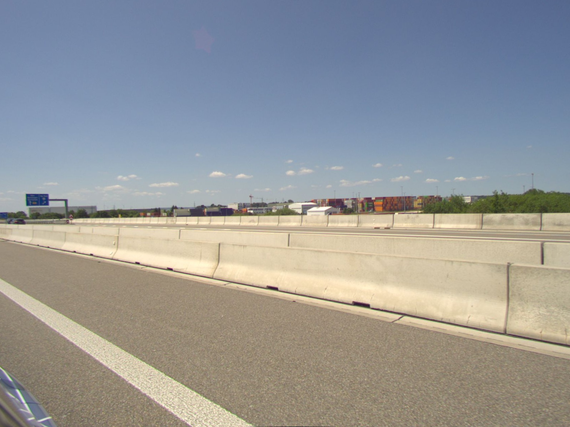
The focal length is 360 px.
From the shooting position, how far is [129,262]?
11.4 m

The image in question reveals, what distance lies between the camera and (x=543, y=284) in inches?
158

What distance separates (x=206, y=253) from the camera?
28.4ft

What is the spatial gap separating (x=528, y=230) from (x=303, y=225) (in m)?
20.1

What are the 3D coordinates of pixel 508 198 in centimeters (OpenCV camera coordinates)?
(4634, -307, 7210)

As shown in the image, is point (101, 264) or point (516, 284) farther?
point (101, 264)

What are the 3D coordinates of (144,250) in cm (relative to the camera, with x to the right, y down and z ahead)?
(-428, 111, 1099)

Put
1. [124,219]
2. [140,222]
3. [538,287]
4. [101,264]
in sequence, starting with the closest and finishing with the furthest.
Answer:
[538,287], [101,264], [140,222], [124,219]

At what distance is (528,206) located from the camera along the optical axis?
65.9 meters

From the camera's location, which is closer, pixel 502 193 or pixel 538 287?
pixel 538 287

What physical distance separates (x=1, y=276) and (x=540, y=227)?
1042 inches

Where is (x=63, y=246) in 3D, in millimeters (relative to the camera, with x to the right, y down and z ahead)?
(-9991, 1431, 16442)

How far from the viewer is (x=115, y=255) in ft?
40.6

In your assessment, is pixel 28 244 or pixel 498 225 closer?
pixel 28 244

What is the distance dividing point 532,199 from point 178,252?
76.0 m

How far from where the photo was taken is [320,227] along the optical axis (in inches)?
1379

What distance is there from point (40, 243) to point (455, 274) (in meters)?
21.2

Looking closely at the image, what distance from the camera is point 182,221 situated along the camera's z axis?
183 feet

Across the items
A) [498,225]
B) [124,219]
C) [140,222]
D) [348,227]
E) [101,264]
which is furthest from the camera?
[124,219]

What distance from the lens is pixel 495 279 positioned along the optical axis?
170 inches

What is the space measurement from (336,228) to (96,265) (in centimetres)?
2469

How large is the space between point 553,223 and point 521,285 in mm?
21976

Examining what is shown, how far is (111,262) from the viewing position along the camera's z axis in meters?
12.0
